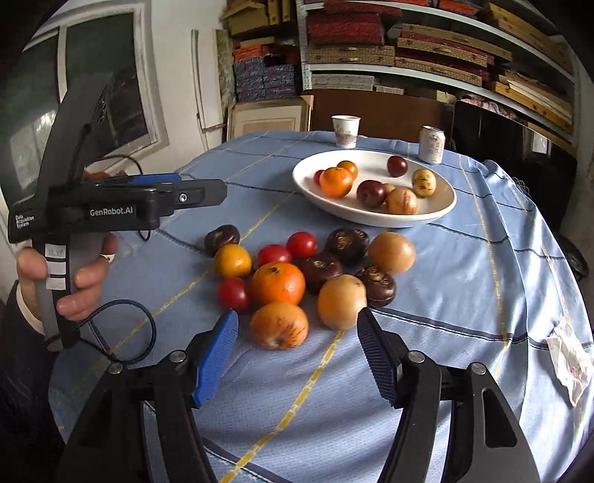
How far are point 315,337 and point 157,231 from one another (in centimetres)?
28.8

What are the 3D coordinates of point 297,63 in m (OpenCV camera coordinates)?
(-0.004, -1.270, 1.145)

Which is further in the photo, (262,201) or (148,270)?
(262,201)

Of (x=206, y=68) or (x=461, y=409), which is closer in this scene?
(x=461, y=409)

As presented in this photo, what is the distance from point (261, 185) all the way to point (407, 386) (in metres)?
0.381

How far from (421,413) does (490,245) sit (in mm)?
307

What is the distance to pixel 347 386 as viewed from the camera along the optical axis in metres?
0.137

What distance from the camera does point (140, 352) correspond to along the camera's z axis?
15.0 centimetres

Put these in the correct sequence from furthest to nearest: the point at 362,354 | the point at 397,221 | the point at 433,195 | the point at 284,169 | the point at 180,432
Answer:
the point at 284,169, the point at 433,195, the point at 397,221, the point at 362,354, the point at 180,432

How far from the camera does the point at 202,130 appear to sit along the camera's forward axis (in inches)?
53.48

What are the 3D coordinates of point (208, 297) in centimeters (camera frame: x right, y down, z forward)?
(-8.7, 4.3, 20.7)

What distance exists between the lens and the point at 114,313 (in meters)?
0.181

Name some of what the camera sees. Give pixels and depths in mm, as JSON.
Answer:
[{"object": "orange", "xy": [335, 181], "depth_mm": 297}, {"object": "apple-like fruit", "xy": [279, 326], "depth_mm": 148}, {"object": "yellow speckled fruit", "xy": [423, 181], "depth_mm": 297}, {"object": "paper cup", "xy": [346, 130], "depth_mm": 515}, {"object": "can", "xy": [431, 143], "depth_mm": 431}, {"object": "blue cloth", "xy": [464, 297], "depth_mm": 186}]

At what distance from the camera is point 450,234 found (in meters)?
0.261

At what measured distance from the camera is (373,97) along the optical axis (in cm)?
106.1

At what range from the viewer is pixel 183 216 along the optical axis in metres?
0.333

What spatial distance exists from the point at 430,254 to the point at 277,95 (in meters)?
1.608

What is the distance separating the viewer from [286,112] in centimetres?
127.3
